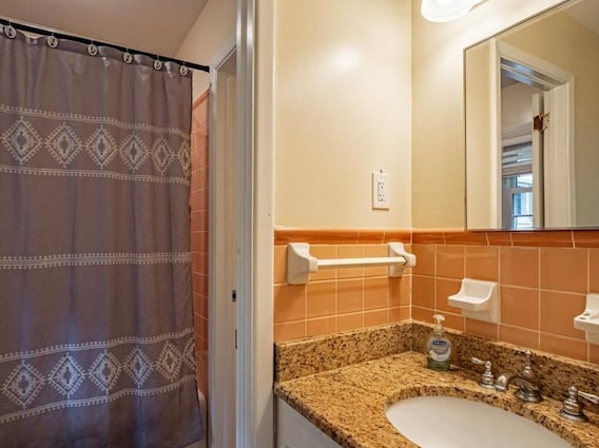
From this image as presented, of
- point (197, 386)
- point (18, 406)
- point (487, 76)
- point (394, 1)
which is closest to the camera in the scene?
point (487, 76)

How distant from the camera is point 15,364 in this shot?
4.62 ft

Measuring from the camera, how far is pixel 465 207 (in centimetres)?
103

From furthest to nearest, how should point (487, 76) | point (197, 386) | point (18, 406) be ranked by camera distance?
1. point (197, 386)
2. point (18, 406)
3. point (487, 76)

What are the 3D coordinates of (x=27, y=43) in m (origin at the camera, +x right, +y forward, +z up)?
(-1.06, 1.48, 0.70)

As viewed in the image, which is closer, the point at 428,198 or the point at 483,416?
the point at 483,416

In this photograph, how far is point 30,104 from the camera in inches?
57.7

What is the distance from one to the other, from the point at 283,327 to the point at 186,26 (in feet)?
6.06

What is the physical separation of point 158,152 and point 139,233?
381mm

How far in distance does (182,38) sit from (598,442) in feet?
8.06

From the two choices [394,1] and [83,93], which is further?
[83,93]

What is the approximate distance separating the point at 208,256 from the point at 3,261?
0.76 m

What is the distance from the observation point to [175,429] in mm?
1655

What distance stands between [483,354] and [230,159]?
132 cm

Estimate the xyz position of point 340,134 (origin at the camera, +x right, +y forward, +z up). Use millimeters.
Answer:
(119, 1056, 259)

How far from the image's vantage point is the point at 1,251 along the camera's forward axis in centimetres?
139

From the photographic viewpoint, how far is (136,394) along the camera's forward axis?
5.27 ft

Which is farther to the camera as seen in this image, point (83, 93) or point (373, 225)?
point (83, 93)

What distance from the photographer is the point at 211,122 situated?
1.77m

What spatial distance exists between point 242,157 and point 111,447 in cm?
141

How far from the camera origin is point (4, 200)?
1.41 metres

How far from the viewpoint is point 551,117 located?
0.86 meters

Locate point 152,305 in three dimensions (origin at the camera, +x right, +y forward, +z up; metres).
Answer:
(-0.64, 1.62, -0.36)
